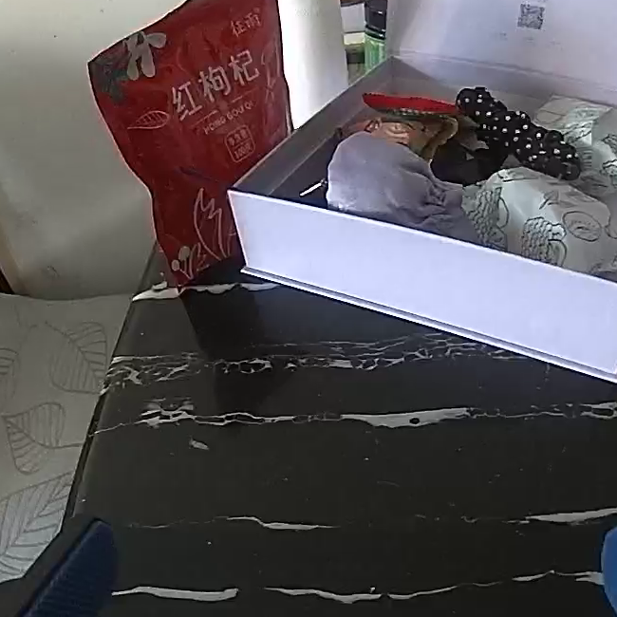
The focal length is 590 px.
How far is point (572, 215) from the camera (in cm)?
28.9
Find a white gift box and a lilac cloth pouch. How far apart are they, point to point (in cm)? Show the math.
White gift box: at (435, 283), depth ≈ 28.7 cm
Lilac cloth pouch: at (383, 182), depth ≈ 28.6 cm
Offset in the image plane ≈ 5.7 cm
Depth offset = 28.7 - 28.6 = 0.1 cm
Straight-line distance = √(offset in the image plane² + depth offset²) = √(5.7² + 0.1²) = 5.7 cm
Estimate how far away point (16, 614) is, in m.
0.07
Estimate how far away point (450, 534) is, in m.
0.23
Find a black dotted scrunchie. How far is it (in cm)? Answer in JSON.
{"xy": [513, 121], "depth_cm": 34.6}
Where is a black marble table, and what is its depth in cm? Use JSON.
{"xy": [418, 449], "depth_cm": 25.8}
